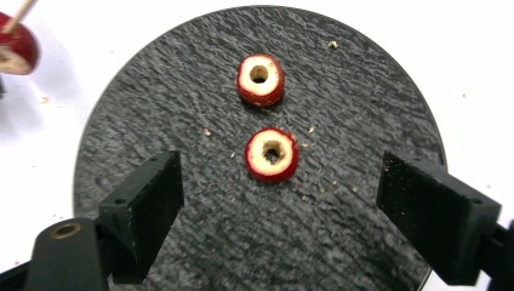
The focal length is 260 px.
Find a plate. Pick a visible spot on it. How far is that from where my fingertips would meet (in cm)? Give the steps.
Where the fingertips would meet: pixel (277, 160), depth ≈ 11.2 cm
Plate: pixel (150, 109), depth ≈ 17.1 cm
Forward = object depth − fingertip depth = 17.1 − 11.2 = 5.9 cm
Right of the fingertips ≈ -7.7 cm
Down from the fingertips ≈ -3.0 cm
Distance = √(forward² + right² + down²) = √(5.9² + (-7.7)² + (-3.0)²) = 10.2 cm
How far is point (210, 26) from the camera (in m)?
0.18
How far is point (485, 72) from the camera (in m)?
0.17
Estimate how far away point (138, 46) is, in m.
0.20
